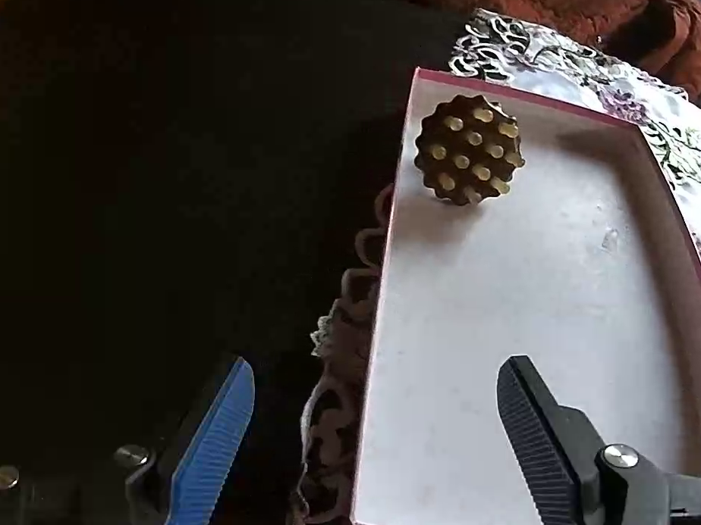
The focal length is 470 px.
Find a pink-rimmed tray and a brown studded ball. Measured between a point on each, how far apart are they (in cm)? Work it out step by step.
Pink-rimmed tray: at (679, 233), depth ≈ 25.8 cm
Brown studded ball: at (469, 151), depth ≈ 25.0 cm
Offset in the image plane ≈ 15.3 cm
Depth offset = 25.8 − 25.0 = 0.8 cm
Distance = √(offset in the image plane² + depth offset²) = √(15.3² + 0.8²) = 15.3 cm
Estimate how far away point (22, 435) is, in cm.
15.2
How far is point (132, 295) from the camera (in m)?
0.209
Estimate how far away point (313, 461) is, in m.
0.171
